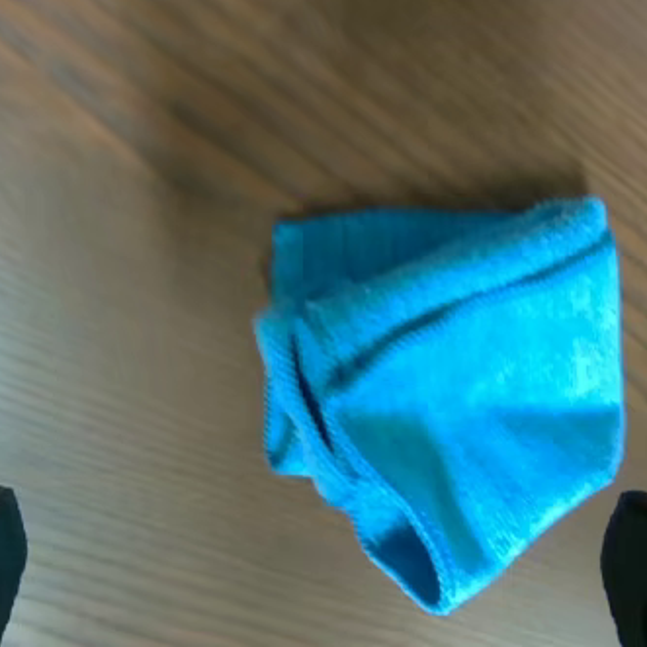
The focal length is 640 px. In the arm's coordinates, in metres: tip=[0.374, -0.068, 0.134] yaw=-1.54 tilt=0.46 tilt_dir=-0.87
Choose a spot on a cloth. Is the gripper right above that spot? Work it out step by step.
Cloth: pixel (440, 321)
Spot straight below the gripper: (159, 325)
Gap right in the image ≈ 0.085 m
Gap up in the image ≈ 0.006 m
Image right, in the arm's axes = (cos(yaw), sin(yaw)) = (cos(-1.54), sin(-1.54)) = (0.031, -1.000)
Image up, in the arm's axes = (-sin(yaw), cos(yaw)) = (1.000, 0.031)
Move = gap right × image right + gap up × image up = 0.085 × (0.031, -1.000) + 0.006 × (1.000, 0.031) = (0.009, -0.085) m
New position = tip + move = (0.374, -0.068) + (0.009, -0.085) = (0.383, -0.153) m
Length of the move = √(0.009² + (-0.085)²) = 0.085 m
Lined up (within 0.02 m)? 0.085 ≥ 0.02, so no
